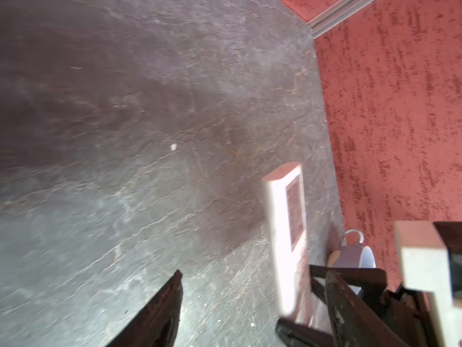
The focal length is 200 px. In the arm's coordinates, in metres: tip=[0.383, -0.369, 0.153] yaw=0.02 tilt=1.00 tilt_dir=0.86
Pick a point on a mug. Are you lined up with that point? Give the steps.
Mug: at (355, 256)
Going straight down, the gripper lands at: (148, 251)
Offset right in the picture ~ 0.380 m
Offset up in the picture ~ -0.044 m
Picture right, in the arm's axes = (cos(yaw), sin(yaw)) = (cos(0.02), sin(0.02)) = (1.000, 0.020)
Picture up, in the arm's axes = (-sin(yaw), cos(yaw)) = (-0.020, 1.000)
Move = offset right * picture right + offset up * picture up = 0.380 * (1.000, 0.020) + (-0.044) * (-0.020, 1.000) = (0.381, -0.036) m
Goal = tip + move = (0.383, -0.369) + (0.381, -0.036) = (0.764, -0.405) m
Distance to move = sqrt(0.381**2 + (-0.036)**2) = 0.383 m
Lined up (within 0.02 m)? 0.383 >= 0.02, so no
